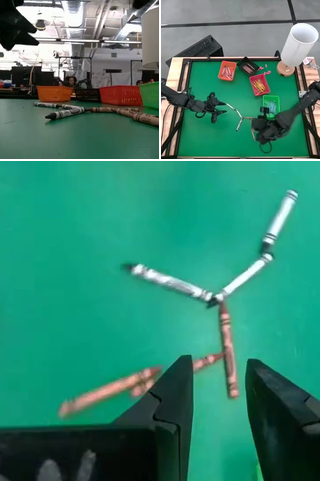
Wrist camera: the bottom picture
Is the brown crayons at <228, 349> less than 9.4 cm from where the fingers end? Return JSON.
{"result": false}
